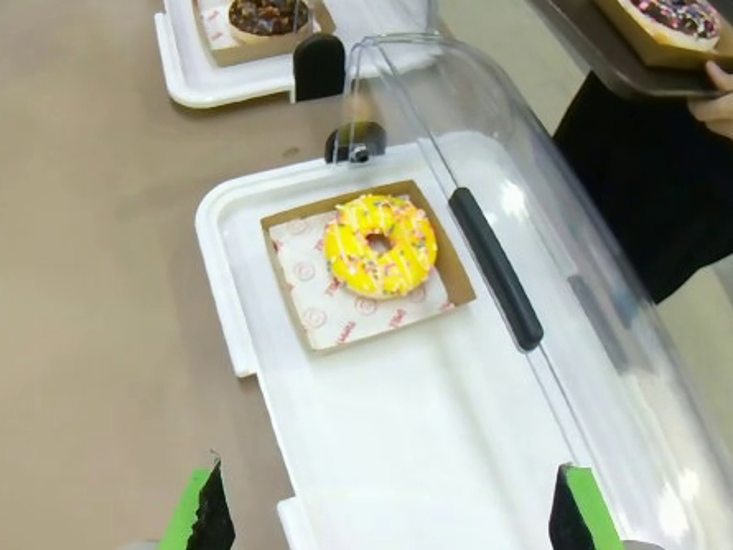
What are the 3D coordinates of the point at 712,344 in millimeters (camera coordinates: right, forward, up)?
(994, 1512, -188)

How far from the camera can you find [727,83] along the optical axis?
390mm

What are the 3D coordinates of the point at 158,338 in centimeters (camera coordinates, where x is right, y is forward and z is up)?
(-17.1, 47.0, -5.1)

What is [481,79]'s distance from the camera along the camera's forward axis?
1.354ft

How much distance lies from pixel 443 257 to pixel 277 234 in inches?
5.65

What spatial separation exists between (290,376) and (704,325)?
1.503 metres

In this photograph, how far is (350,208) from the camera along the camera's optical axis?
0.503 meters

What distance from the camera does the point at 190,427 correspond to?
0.436m

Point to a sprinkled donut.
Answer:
(669, 7)

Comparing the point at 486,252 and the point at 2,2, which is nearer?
the point at 486,252

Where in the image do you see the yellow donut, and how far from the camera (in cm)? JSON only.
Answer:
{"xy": [381, 246], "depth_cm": 49.4}

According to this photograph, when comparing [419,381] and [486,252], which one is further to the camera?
[419,381]

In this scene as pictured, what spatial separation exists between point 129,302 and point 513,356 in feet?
1.075

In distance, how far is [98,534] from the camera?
1.268 ft

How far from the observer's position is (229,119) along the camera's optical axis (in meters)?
0.594

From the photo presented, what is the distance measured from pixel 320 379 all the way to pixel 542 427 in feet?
0.597

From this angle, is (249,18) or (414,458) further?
(249,18)

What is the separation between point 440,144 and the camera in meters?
0.356

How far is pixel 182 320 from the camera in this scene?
1.576 ft
